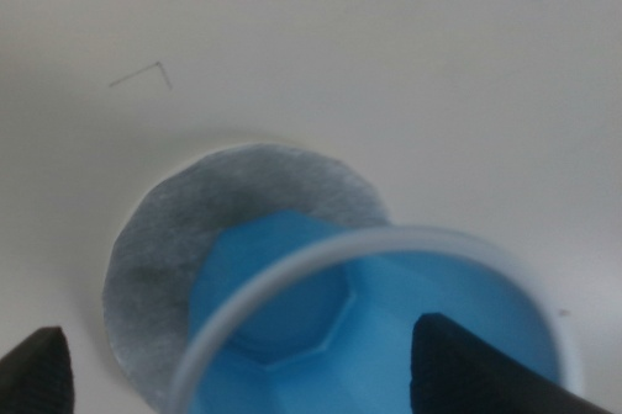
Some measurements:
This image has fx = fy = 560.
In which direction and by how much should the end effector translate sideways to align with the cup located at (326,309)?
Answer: Around 1.1 in to the right.
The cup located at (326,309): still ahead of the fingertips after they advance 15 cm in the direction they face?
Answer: no
